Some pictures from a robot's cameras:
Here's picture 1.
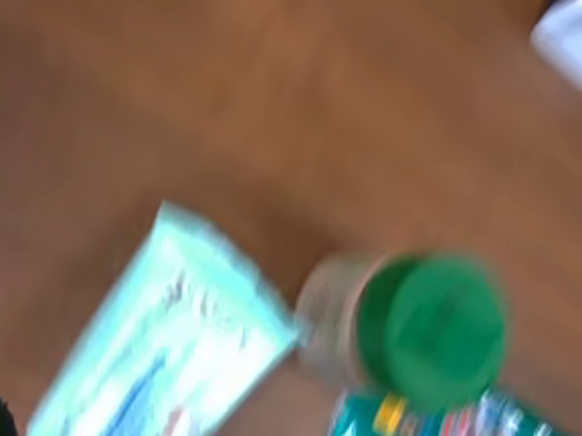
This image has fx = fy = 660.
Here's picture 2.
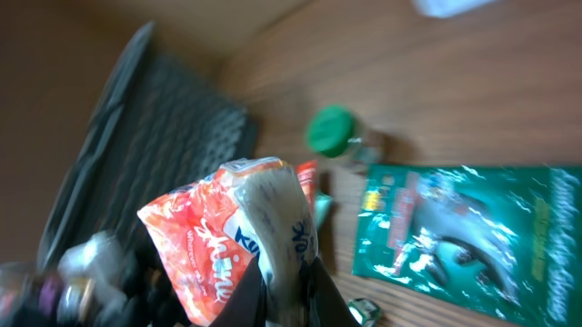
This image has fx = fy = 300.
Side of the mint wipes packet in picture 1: left.
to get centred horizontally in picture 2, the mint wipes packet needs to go left.
